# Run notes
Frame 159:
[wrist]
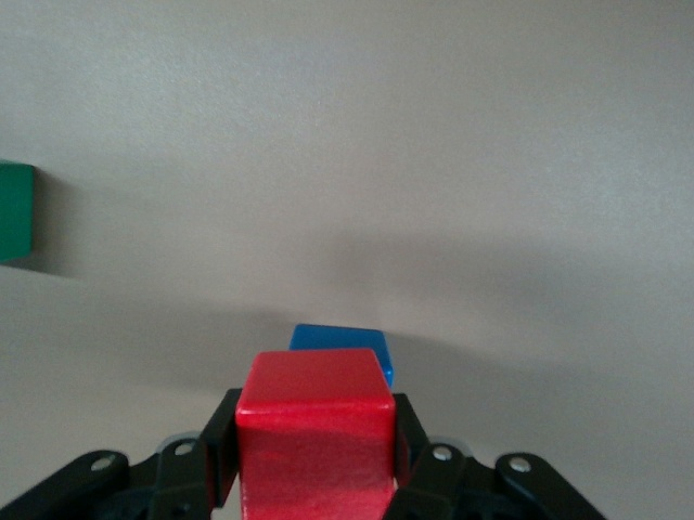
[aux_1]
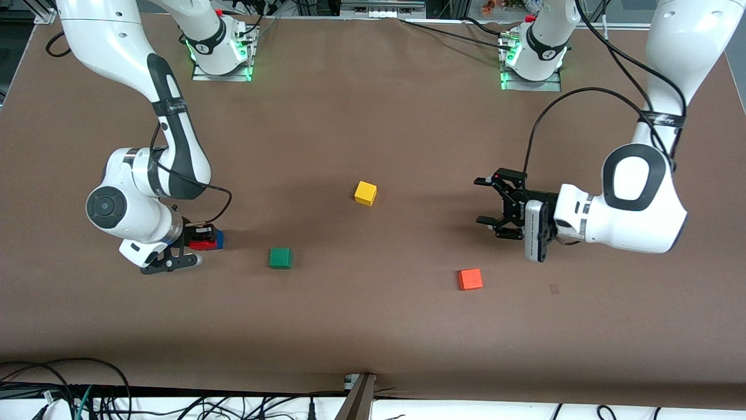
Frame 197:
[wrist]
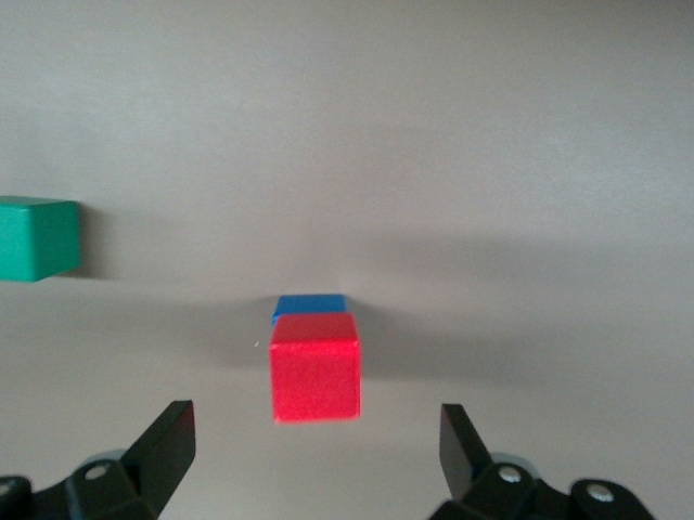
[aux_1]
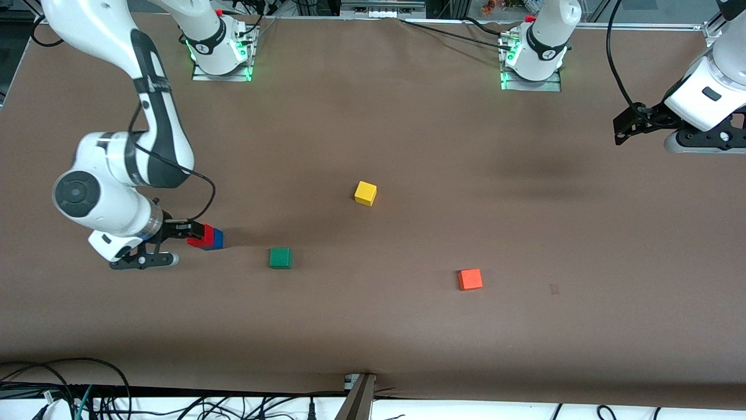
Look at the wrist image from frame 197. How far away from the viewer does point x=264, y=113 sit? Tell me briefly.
About 29.2 cm.
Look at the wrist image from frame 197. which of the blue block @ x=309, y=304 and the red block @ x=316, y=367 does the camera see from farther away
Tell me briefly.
The blue block, by depth.
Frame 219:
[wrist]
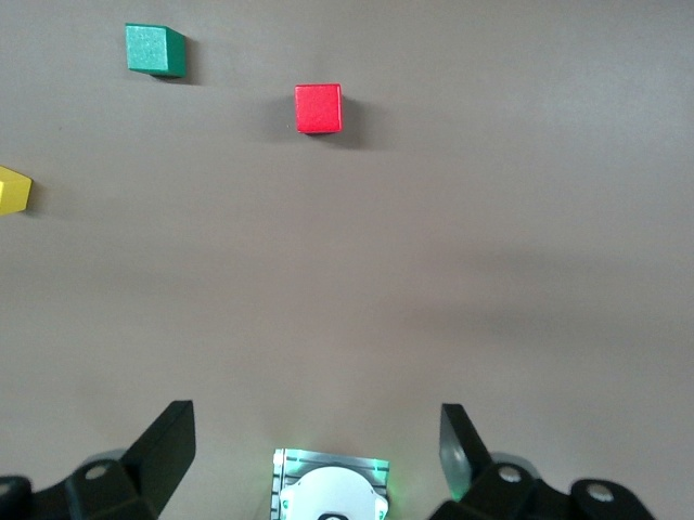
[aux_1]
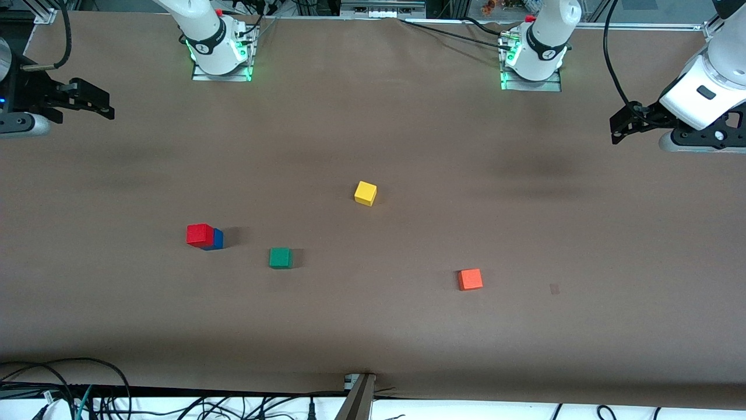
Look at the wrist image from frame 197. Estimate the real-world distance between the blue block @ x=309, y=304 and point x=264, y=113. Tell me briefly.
I'd say 13.8 cm.
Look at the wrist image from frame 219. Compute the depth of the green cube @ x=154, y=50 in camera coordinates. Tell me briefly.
Roughly 48.3 cm.
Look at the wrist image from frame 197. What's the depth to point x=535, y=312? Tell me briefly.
Somewhere near 33.0 cm.
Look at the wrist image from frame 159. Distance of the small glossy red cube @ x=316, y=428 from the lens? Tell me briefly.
Maybe 13.4 cm.
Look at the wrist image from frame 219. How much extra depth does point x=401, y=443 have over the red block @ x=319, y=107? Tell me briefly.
My estimate is 23.2 cm.
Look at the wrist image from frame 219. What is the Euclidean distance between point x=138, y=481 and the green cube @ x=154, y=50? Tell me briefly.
Straight line: 50.9 cm.
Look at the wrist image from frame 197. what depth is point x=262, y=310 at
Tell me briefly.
Maybe 31.8 cm.
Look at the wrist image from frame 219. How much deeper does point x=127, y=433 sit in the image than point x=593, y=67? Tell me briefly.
Approximately 17.5 cm.
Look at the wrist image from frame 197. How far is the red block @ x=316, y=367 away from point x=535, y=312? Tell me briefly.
I'd say 19.2 cm.
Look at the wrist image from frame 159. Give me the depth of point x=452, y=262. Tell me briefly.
Around 22.5 cm.
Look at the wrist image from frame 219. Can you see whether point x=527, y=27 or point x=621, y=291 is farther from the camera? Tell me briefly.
Looks like point x=621, y=291.
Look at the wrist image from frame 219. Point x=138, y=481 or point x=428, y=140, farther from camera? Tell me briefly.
Point x=428, y=140 lies farther out.
